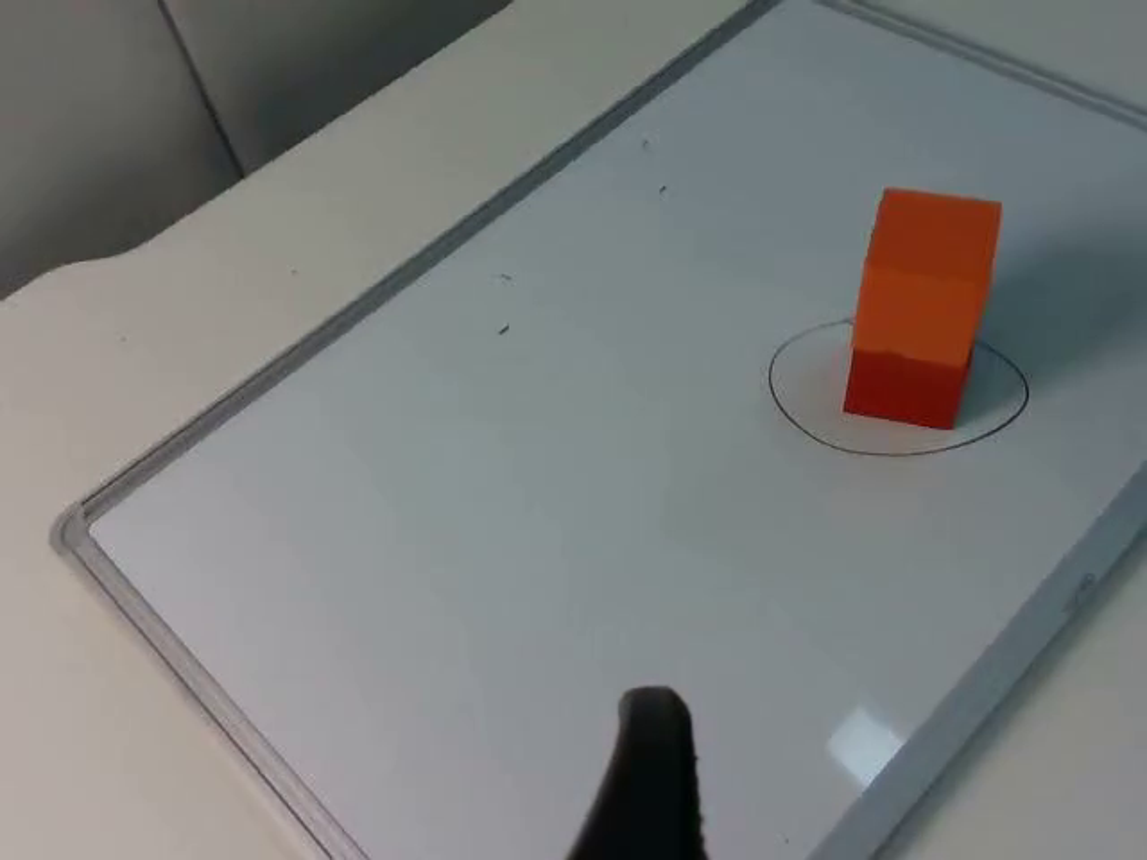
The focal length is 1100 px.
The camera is 435 mm above the table.
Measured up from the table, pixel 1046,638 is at 0 mm.
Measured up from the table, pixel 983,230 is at 106 mm.
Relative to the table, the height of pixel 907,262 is 105 mm.
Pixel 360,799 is 0 mm above the table.
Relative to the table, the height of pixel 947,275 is 103 mm.
